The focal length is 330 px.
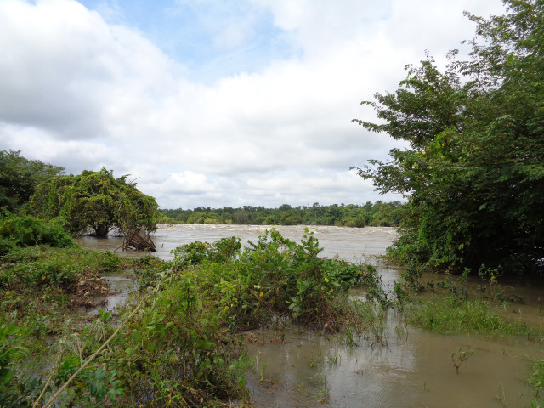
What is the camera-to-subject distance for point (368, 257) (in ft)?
43.8

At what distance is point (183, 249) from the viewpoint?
877 centimetres

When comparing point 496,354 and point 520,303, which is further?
point 520,303

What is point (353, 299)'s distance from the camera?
6652mm

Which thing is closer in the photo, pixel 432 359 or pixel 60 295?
pixel 432 359

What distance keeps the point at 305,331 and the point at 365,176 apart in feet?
23.7

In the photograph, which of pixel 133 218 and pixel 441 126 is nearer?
pixel 441 126

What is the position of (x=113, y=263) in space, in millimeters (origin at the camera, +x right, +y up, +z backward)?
(-4524, -1686, -9477)

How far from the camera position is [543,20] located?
296 inches

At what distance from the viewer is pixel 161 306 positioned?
9.55 feet

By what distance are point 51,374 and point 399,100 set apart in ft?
40.4

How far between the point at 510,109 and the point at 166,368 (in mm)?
7431

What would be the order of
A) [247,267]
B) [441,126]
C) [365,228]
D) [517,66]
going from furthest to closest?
[365,228], [441,126], [517,66], [247,267]

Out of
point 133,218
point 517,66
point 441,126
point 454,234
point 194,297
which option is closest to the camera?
point 194,297

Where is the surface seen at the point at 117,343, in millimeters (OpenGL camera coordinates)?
(-1295, -1174, -2787)

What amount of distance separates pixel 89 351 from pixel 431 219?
913 centimetres

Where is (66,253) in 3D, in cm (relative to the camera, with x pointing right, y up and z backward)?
(-588, -142, -951)

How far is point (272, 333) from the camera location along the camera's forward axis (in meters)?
4.84

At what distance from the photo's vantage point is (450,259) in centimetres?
900

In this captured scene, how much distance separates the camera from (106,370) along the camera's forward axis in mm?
2576

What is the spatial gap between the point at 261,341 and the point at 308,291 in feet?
3.39

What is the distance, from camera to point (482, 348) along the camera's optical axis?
438 centimetres

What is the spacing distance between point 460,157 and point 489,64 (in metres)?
5.84
